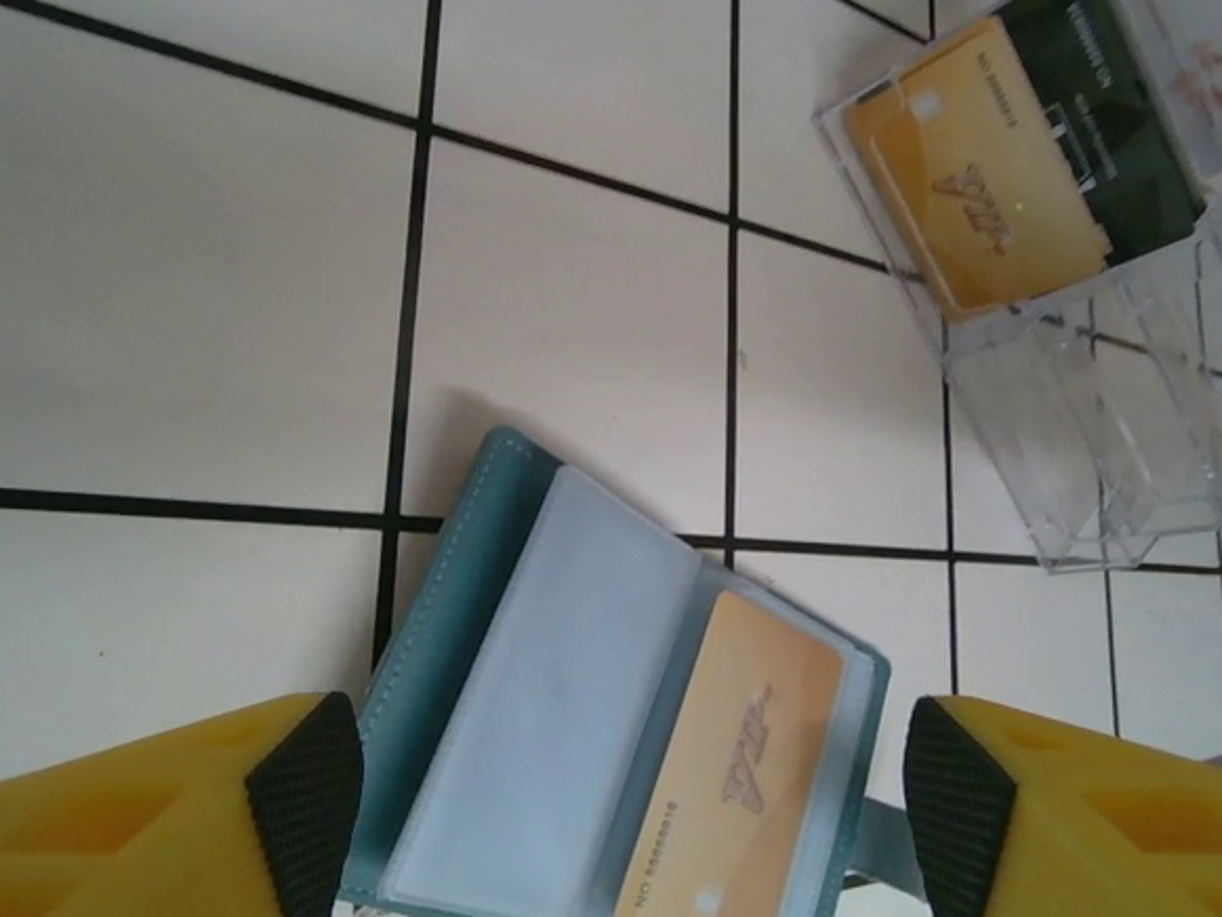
Sweeping upward from the bottom border of the picture, would the gold card seen at <964, 156> be reached before the tan card seen at <720, 833>?
[a] no
[b] yes
=> a
Scanning the image right to left, which of the tan card seen at <720, 833> or the gold card seen at <964, 156> would the arm reach last?
[a] the gold card
[b] the tan card
=> b
Sweeping across the picture rightward, which of the tan card seen at <720, 833> or the gold card seen at <964, 156> gets touched last?
[a] the tan card
[b] the gold card
=> b
